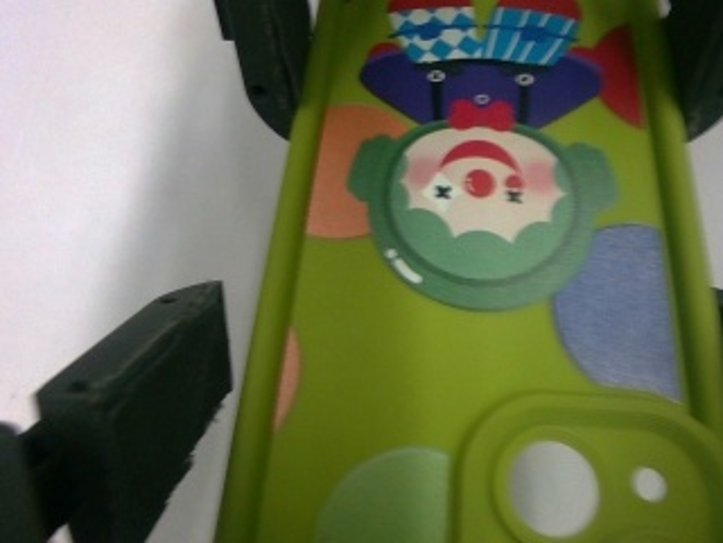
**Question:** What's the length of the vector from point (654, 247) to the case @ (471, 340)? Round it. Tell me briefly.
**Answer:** approx 0.03 meters

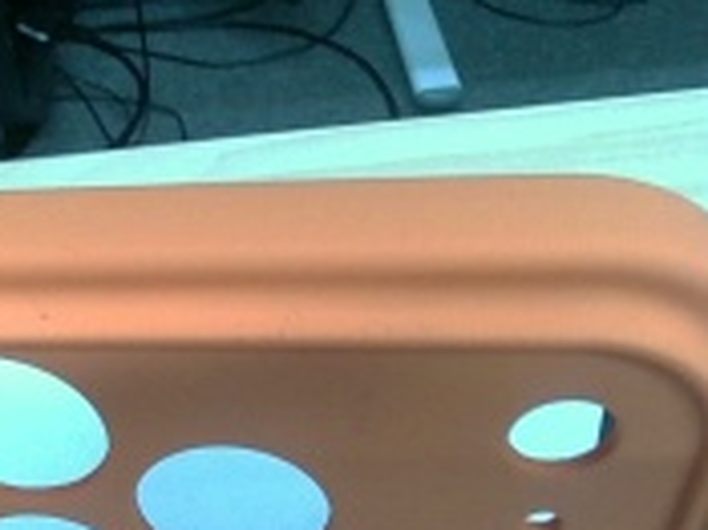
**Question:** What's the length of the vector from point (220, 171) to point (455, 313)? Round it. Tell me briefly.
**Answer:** approx 0.26 meters

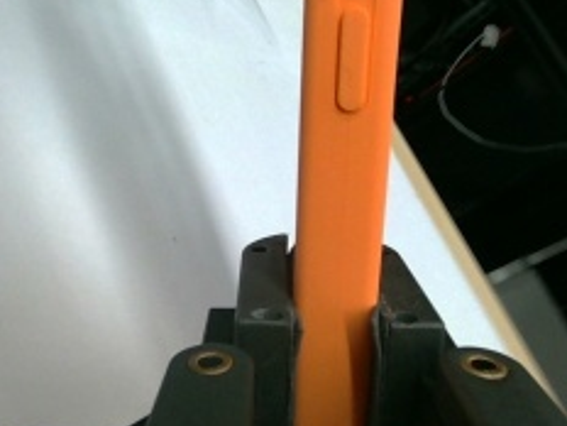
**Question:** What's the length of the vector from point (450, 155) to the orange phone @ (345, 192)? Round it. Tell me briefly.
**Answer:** approx 1.49 meters

